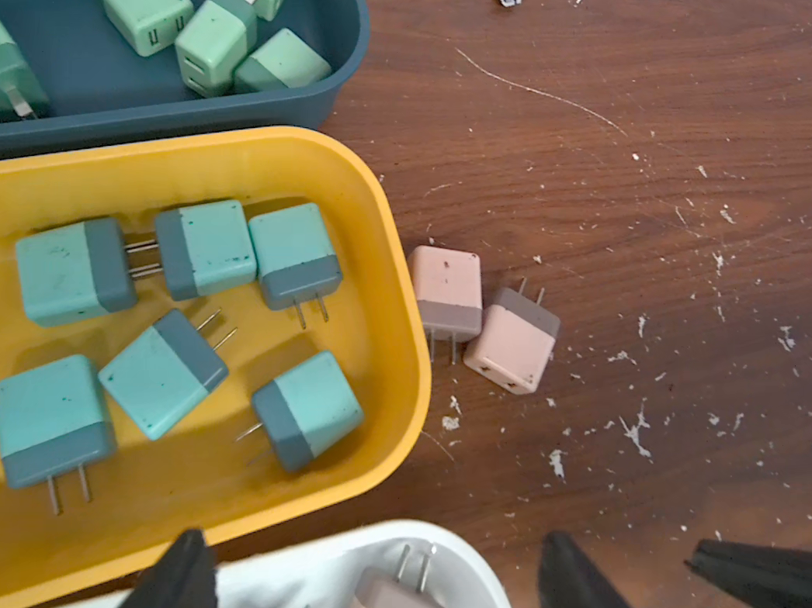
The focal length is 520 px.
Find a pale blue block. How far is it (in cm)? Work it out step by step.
Location: (313, 385)
Edge pixels: (294, 417), (350, 387)
Size in the image = sqrt((350 - 294)^2 + (417 - 387)^2) = 64 px
Actual size ≈ 3.0 cm
Distance = focal length * actual size / size in the image = 520 * 3.0 / 64 = 24.4 cm
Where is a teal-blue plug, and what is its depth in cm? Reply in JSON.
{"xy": [53, 427], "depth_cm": 23.1}
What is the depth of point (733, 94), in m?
0.437
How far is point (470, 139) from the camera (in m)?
0.362
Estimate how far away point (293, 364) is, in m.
0.284
